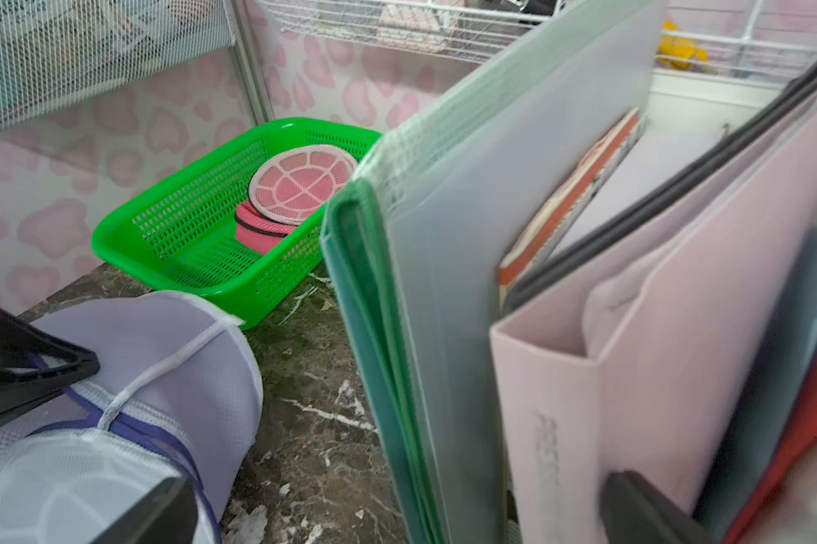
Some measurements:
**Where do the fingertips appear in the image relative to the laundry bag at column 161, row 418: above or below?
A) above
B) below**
B

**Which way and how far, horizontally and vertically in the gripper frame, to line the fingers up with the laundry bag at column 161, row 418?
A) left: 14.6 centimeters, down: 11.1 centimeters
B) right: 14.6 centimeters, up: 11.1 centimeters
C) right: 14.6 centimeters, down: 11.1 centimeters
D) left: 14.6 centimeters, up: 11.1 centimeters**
A

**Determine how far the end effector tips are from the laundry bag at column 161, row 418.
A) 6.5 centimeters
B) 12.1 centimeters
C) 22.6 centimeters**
C

